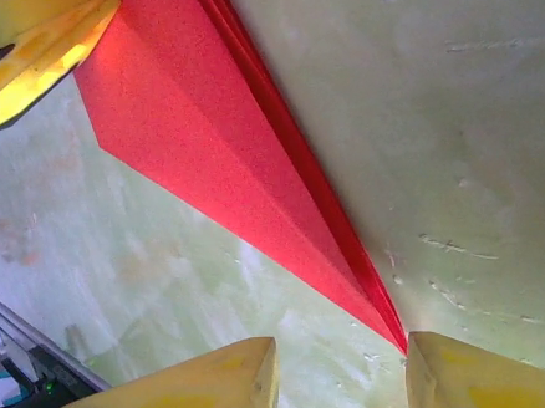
fingertip plane to the paper plane at <218, 156>: 2.2 inches
wrist-cam gripper alignment to the paper plane at <218, 156>: Left by 1.3 inches and up by 0.7 inches
